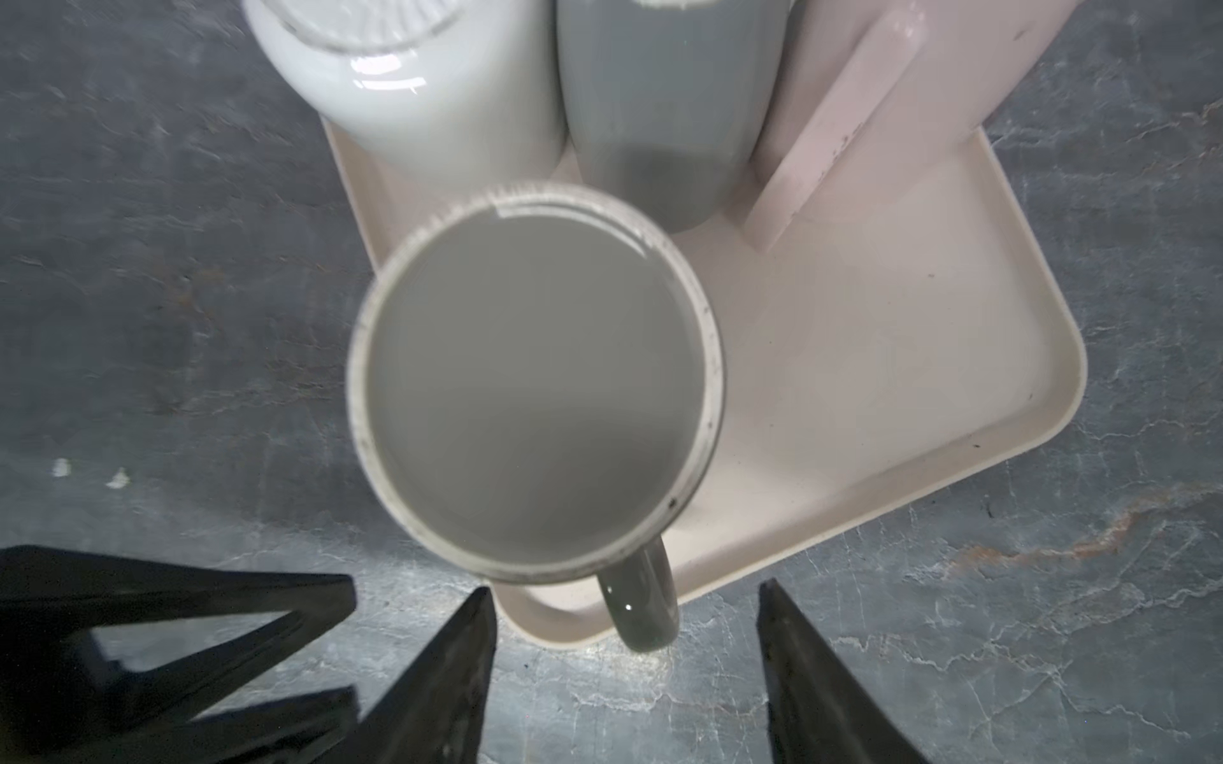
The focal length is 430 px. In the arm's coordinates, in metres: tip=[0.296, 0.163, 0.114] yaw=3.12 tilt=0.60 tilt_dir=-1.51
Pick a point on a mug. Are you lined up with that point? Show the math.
Mug: pixel (669, 67)
Where the gripper would land if lowered vertically: (635, 522)
Error right in the picture ≈ 0.010 m
Error up in the picture ≈ 0.127 m
Picture right, in the arm's axes = (cos(yaw), sin(yaw)) = (cos(3.12), sin(3.12)) = (-1.000, 0.022)
Picture up, in the arm's axes = (-sin(yaw), cos(yaw)) = (-0.022, -1.000)
Move = error right × picture right + error up × picture up = 0.010 × (-1.000, 0.022) + 0.127 × (-0.022, -1.000) = (-0.013, -0.127) m
New position = tip + move = (0.296, 0.163) + (-0.013, -0.127) = (0.283, 0.036) m
Distance to move = √((-0.013)² + (-0.127)²) = 0.128 m
Lined up (within 0.02 m)? 0.128 ≥ 0.02, so no
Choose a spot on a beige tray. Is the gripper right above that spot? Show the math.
Beige tray: pixel (906, 359)
Where the gripper would land if lowered vertically: (635, 522)
Error right in the picture ≈ 0.122 m
Error up in the picture ≈ 0.070 m
Picture right, in the arm's axes = (cos(yaw), sin(yaw)) = (cos(3.12), sin(3.12)) = (-1.000, 0.022)
Picture up, in the arm's axes = (-sin(yaw), cos(yaw)) = (-0.022, -1.000)
Move = error right × picture right + error up × picture up = 0.122 × (-1.000, 0.022) + 0.070 × (-0.022, -1.000) = (-0.124, -0.067) m
New position = tip + move = (0.296, 0.163) + (-0.124, -0.067) = (0.172, 0.096) m
Distance to move = √((-0.124)² + (-0.067)²) = 0.141 m
Lined up (within 0.02 m)? 0.141 ≥ 0.02, so no
